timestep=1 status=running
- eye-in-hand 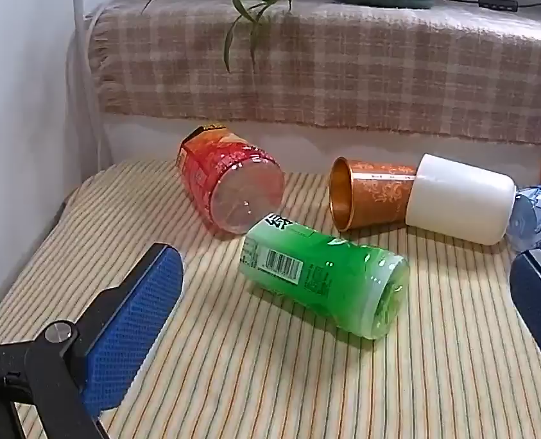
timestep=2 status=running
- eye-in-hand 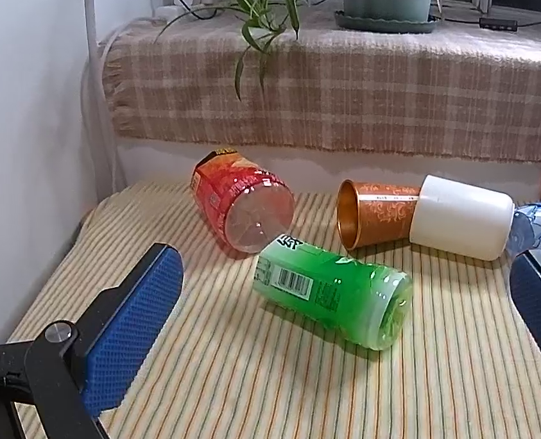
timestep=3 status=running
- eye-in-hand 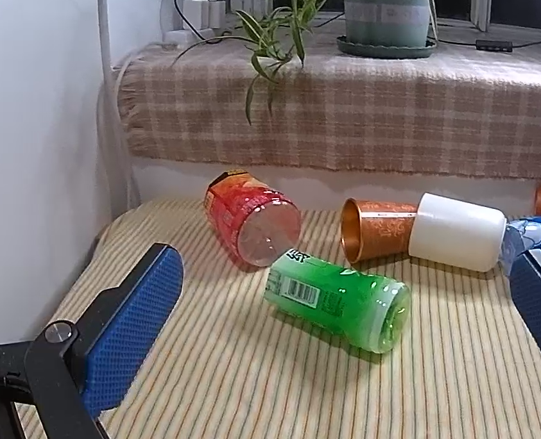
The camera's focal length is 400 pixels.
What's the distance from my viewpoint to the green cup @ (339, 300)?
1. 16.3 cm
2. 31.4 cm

2

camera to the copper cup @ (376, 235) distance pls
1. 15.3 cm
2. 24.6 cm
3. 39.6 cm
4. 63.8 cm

3

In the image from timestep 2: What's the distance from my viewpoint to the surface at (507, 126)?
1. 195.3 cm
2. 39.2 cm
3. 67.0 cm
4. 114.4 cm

2

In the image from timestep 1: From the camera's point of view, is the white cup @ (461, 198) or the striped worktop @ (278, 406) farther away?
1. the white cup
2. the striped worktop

1

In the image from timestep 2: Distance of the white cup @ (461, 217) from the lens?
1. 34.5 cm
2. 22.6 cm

1

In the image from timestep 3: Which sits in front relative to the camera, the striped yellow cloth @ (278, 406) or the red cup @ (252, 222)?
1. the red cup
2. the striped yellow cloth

2

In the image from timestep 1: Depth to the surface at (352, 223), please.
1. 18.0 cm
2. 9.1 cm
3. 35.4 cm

3

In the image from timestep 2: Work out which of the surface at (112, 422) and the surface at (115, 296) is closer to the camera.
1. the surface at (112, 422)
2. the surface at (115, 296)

2

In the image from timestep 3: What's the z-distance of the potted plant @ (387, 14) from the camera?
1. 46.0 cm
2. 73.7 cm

1

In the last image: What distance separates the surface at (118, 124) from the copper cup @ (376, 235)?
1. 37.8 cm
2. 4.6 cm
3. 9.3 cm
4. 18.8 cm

1

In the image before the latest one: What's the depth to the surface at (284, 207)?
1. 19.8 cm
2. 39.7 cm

2

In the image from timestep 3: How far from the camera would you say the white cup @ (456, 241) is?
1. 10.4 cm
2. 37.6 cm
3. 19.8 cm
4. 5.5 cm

2

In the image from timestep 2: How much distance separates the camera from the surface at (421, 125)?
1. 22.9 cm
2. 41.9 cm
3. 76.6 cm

2

